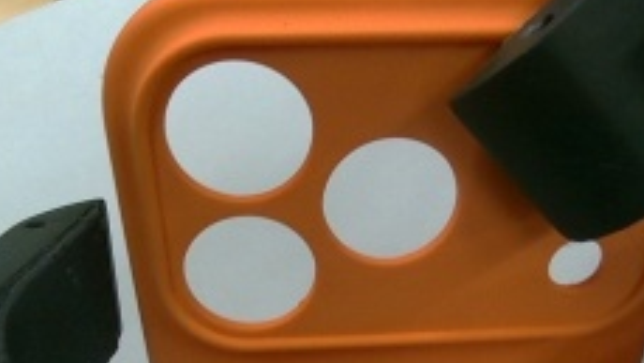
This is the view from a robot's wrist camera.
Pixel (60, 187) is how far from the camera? Approx. 0.261 meters
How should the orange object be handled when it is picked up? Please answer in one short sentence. It should be grasped gently by its edges so that it is not bent or scratched.
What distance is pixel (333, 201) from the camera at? Approx. 0.265 meters
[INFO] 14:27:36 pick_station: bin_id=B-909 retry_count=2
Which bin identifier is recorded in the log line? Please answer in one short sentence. The recorded bin identifier is B-909.
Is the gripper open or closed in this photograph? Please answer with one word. Open
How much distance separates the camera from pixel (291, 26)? Approx. 0.065 meters
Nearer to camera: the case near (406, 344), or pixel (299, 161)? The case near (406, 344)
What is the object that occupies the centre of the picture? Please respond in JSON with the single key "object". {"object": "phone case"}
